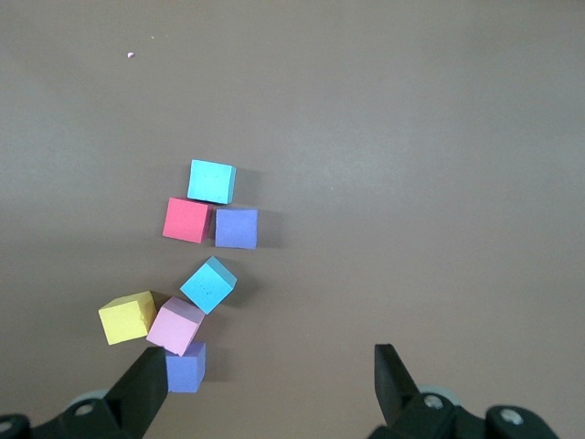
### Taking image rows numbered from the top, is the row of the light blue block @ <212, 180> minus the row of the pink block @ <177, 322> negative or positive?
Negative.

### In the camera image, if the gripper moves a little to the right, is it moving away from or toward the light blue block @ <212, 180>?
Away from.

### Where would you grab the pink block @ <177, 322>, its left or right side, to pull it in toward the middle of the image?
Right.

